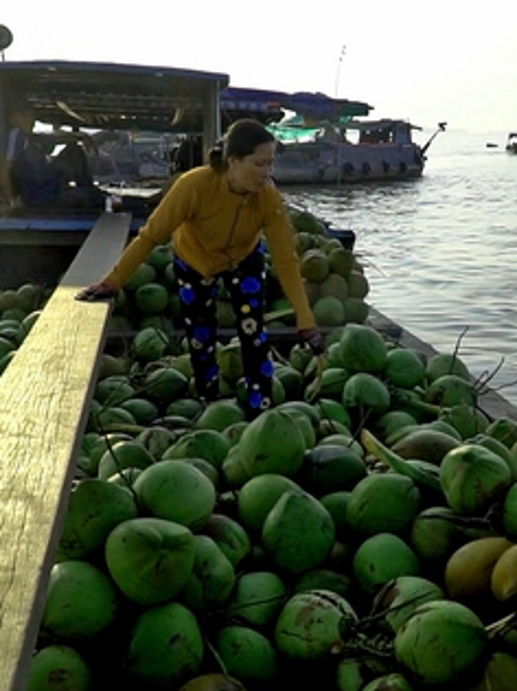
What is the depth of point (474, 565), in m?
2.46
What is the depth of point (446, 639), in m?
2.17
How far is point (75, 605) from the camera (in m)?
2.12
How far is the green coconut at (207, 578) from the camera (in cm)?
230.7
